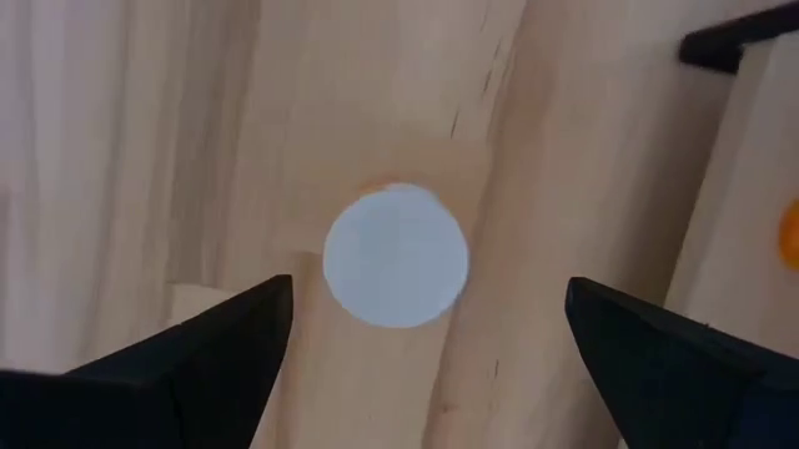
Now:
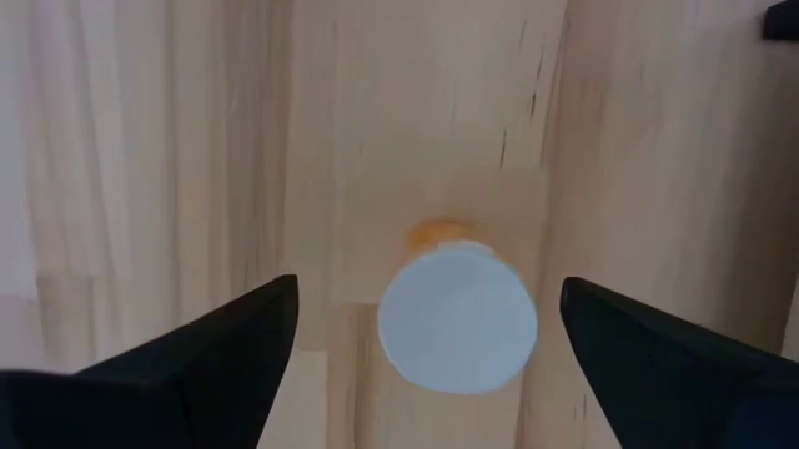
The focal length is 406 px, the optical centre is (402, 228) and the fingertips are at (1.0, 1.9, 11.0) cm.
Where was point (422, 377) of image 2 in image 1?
[363, 310]
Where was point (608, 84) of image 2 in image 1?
[552, 79]
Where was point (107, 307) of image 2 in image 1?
[23, 225]
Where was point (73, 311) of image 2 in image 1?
out of view
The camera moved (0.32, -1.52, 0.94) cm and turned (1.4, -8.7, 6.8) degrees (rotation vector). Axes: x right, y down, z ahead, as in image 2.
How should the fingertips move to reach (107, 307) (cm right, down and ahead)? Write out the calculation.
Same point in image 1: (23, 225)
Lens distortion: small
Corrected for the turn = (23, 225) rotated by (-1.4, 8.7, -6.8) degrees = (127, 271)
Parallax in y = 271 - 307 = -36 px
Pixels from centre = 271 - 228 = 43 px
Depth = (focal length * move down - pixels from centre * move ahead) / parallax = (406 * (-1.52) - 43 * 0.94) / (-36) = (-617.12 - 40.42) / (-36) = -657.54 / (-36) = 18.3 cm
Right of the camera ≈ -13.5 cm
Down from the camera ≈ 3.6 cm
From the fingertips = (right, down, depth) - fingertips = (-13.5, 3.6, 18.3) - (1.0, 1.9, 11.0) = (-14.5, 1.7, 7.3) cm
Between the fingers? no
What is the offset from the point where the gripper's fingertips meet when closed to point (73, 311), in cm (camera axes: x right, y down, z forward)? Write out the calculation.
Same point in image 1: out of view, so can't triangulate
Depth by eye ≈ 19.0 cm
Right of the camera ≈ -15.6 cm
Down from the camera ≈ 3.9 cm
From the fingertips = (right, down, depth) - fingertips = (-15.6, 3.9, 19.0) - (1.0, 1.9, 11.0) = (-16.6, 2.0, 8.0) cm
Between the fingers? no
